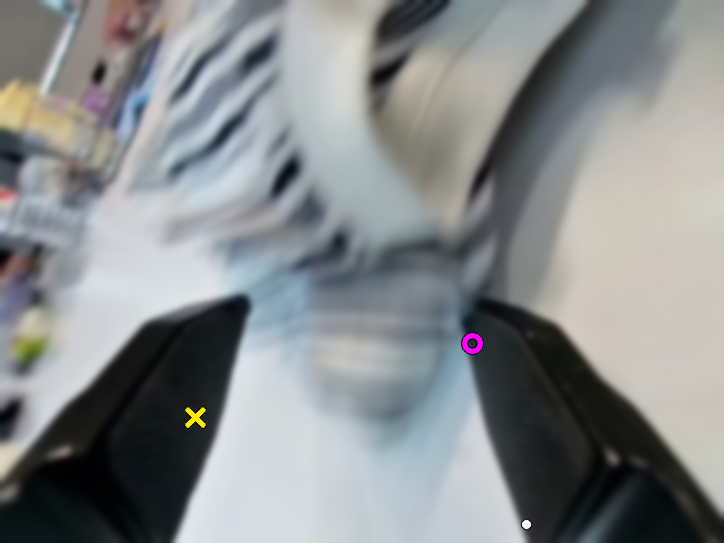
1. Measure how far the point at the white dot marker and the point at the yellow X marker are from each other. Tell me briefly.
Around 68 millimetres.
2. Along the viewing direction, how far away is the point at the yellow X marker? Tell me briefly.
I'd estimate 72 millimetres.
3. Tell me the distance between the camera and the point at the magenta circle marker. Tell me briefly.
Around 86 millimetres.
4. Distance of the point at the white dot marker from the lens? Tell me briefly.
64 millimetres.
